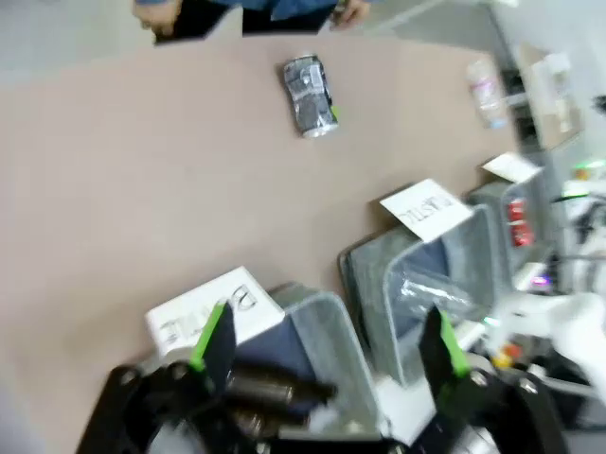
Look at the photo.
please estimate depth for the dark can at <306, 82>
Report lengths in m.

0.435 m

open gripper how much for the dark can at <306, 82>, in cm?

5.3 cm

